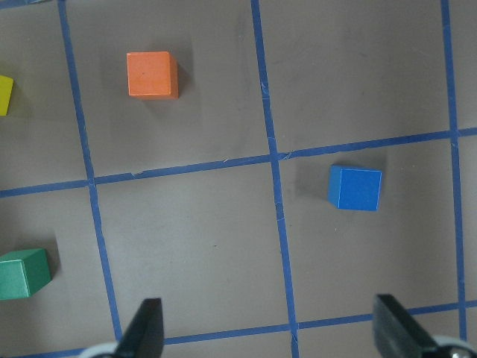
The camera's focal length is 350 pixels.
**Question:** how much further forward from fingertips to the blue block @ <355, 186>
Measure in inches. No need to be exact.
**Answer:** 10 inches.

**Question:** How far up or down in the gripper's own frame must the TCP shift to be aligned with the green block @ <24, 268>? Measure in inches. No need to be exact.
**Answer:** The TCP, moving up or down in the gripper's own frame to center on the green block @ <24, 268>, needs to go 3 inches down.

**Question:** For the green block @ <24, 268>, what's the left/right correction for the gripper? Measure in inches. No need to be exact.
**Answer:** About 11 inches to the left, I think.

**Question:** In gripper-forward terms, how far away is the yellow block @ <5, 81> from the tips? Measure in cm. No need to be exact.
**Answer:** Roughly 28 centimetres.

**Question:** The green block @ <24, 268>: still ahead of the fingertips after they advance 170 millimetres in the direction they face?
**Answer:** yes

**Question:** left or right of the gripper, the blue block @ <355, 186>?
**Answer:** The blue block @ <355, 186>? right.

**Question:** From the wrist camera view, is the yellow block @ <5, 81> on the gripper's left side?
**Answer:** yes

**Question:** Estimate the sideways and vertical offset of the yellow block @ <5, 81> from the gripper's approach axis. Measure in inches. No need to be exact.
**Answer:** Shift 12 inches to the left and 6 inches up.

